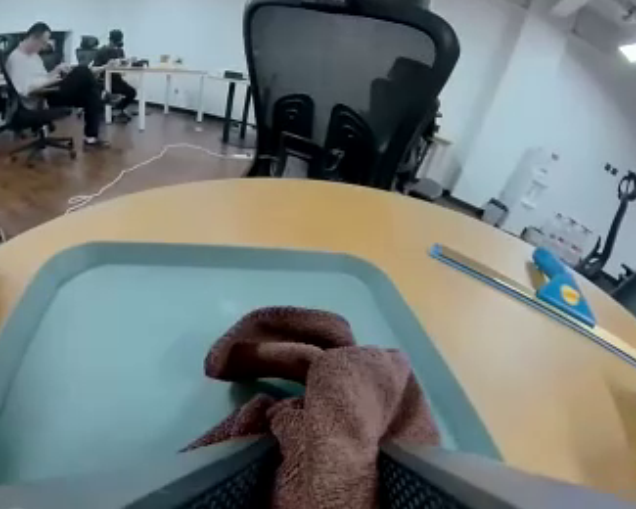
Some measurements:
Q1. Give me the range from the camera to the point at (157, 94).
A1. Somewhere near 4.08 m.

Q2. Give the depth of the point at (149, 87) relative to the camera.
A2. About 4.04 m.

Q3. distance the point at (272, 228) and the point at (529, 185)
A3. My estimate is 3.96 m.

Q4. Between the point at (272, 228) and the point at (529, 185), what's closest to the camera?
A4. I'd say the point at (272, 228).

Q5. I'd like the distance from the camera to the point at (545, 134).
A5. It's 3.04 m away.

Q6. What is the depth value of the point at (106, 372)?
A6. 0.12 m or so.

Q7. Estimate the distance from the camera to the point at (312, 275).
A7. Somewhere near 0.23 m.

